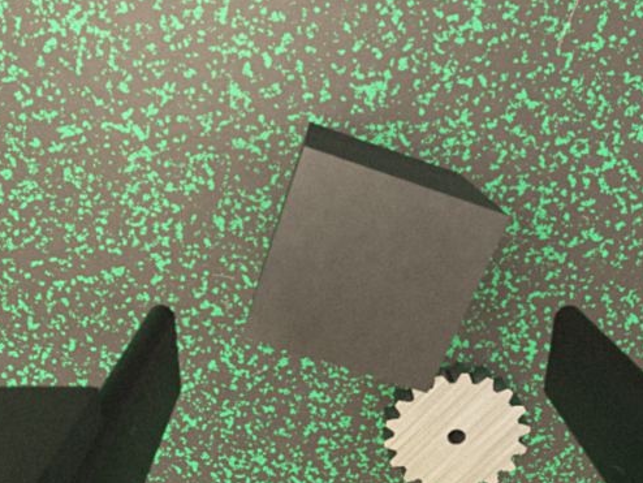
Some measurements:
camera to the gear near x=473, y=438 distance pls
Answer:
Roughly 20.7 cm
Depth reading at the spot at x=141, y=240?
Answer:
Roughly 19.2 cm
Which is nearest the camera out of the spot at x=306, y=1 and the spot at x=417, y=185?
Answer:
The spot at x=417, y=185
